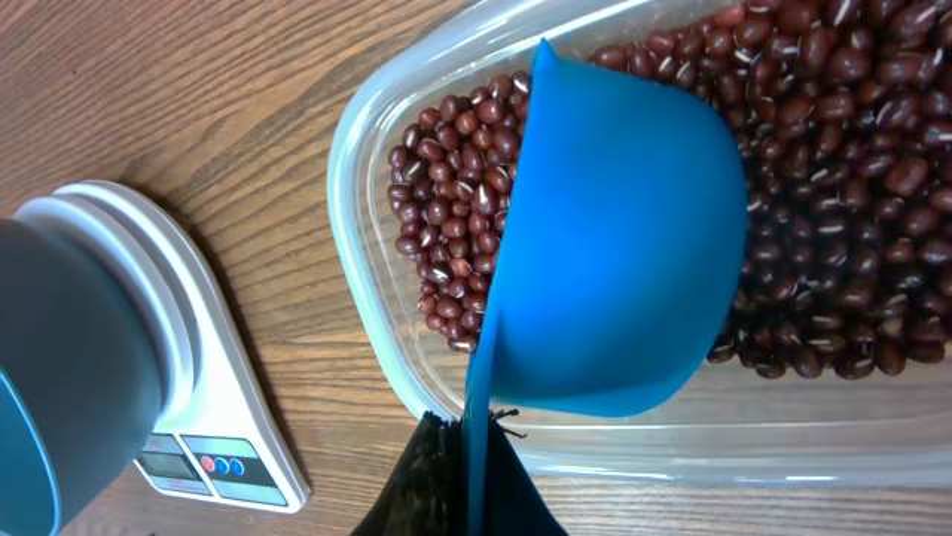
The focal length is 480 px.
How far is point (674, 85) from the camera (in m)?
0.118
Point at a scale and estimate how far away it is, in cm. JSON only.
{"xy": [216, 459], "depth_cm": 30.2}
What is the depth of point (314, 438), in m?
0.286
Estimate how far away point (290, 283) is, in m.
0.252
